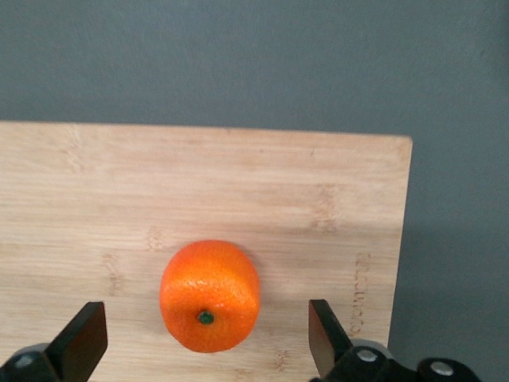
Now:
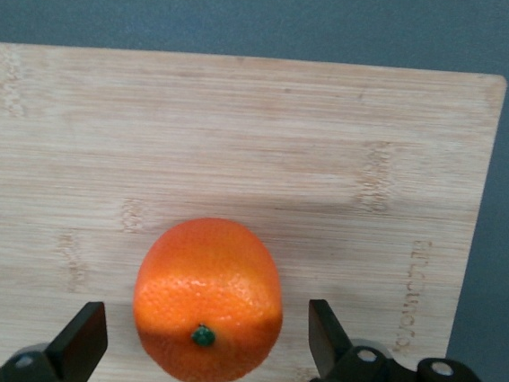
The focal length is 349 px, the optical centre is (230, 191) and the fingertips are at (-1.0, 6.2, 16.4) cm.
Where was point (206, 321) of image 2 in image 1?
[207, 307]
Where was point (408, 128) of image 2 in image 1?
[347, 174]
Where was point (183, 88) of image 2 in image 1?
[190, 151]
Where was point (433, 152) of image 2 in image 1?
[365, 190]
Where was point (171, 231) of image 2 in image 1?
[183, 249]
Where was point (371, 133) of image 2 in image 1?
[321, 178]
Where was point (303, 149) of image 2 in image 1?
[274, 190]
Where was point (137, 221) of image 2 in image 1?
[159, 243]
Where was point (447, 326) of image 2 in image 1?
[387, 316]
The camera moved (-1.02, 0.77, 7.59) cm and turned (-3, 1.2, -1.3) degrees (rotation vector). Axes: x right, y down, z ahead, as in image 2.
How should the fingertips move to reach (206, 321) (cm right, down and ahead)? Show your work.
In image 1: (207, 307)
Lens distortion: small
With the camera's turn undone = (207, 307) rotated by (3, -1.2, 1.3) degrees = (198, 287)
Shift in y = 287 - 321 = -34 px
Pixels from centre = 287 - 191 = 96 px
Depth = (focal length * move down - pixels from centre * move ahead) / shift = (349 * 0.77 - 96 * 7.59) / (-34) = (268.73 - 728.64) / (-34) = -459.91 / (-34) = 13.5 cm
Right of the camera = (x - centre x) * depth / focal length = (206 - 230) * 13.5 / 349 = -0.9 cm
Down from the camera = (y - centre y) * depth / focal length = (321 - 191) * 13.5 / 349 = 5.0 cm
Offset = (right, down, depth) - fingertips = (-0.9, 5.0, 13.5) - (-1.0, 6.2, 16.4) = (0.1, -1.2, -2.9) cm
If I closed now, would that point be between the fingertips? maybe
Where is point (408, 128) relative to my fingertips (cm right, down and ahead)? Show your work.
In image 1: (347, 174)
Lens distortion: small
With the camera's turn undone = (347, 174) rotated by (3, -1.2, 1.3) degrees = (340, 158)
Shift in x = 340 - 408 = -68 px
Pixels from centre = 340 - 230 = 110 px
Depth = (focal length * move right - pixels from centre * move ahead) / shift = (349 * (-1.02) - 110 * 7.59) / (-68) = (-355.98 - 834.9) / (-68) = -1190.88 / (-68) = 17.5 cm
Right of the camera = (x - centre x) * depth / focal length = (408 - 230) * 17.5 / 349 = 8.9 cm
Down from the camera = (y - centre y) * depth / focal length = (128 - 191) * 17.5 / 349 = -3.2 cm
Offset = (right, down, depth) - fingertips = (8.9, -3.2, 17.5) - (-1.0, 6.2, 16.4) = (9.9, -9.4, 1.1) cm
If I closed now, would that point be between the fingertips? no
